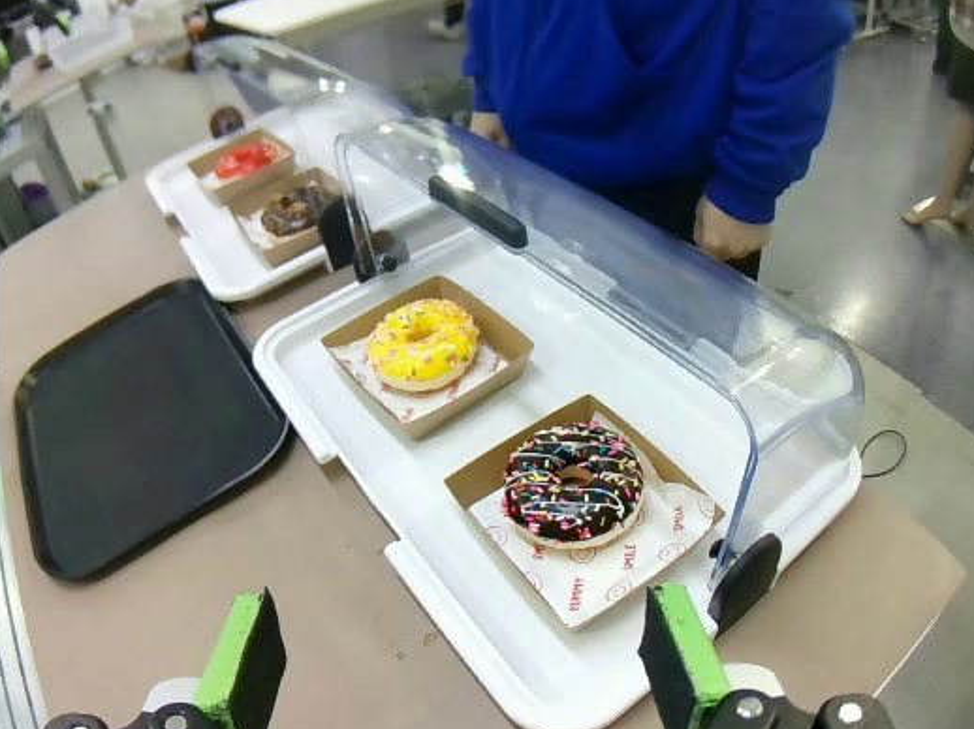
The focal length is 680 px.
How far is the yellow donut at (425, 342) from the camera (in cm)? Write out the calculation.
Actual size ≈ 9.0 cm
Opposite edges: (374, 370), (472, 321)
Size in pixels = √((472 − 374)² + (370 − 321)²) = 110 px
Distance from the camera = focal length × actual size / size in pixels = 680 × 9.0 / 110 = 55.6 cm
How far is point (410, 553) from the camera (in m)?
0.433
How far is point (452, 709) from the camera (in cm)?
38.1
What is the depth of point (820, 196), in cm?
216.7
